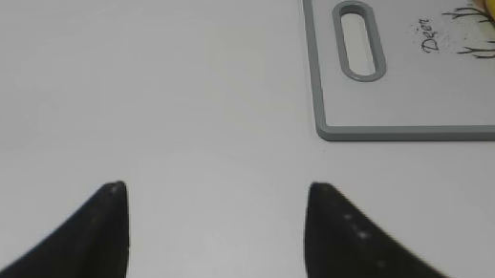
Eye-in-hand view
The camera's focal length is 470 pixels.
which way to nudge the arm for the board at (435, 87), left or right
Tell me briefly.
Pretty sure it's right.
Would the board at (435, 87) remain out ahead of the end effector after it moves 20 centimetres forward? Answer yes or no.
Yes
